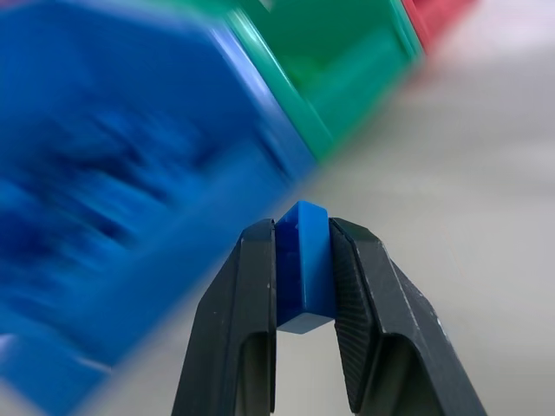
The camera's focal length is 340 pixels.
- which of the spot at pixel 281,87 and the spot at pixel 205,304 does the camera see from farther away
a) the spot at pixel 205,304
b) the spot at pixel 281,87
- b)
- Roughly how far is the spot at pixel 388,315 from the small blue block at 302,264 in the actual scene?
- 1.0 inches.
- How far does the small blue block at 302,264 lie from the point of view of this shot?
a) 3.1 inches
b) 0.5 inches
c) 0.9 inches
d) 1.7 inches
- a)
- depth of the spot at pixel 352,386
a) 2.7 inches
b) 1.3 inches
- a)
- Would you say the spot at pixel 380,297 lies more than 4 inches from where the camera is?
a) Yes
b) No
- b)
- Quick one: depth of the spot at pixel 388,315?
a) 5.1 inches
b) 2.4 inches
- b)
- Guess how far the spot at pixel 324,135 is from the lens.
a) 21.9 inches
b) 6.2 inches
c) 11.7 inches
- b)
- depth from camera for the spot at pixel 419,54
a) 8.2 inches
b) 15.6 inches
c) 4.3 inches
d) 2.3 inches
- a)
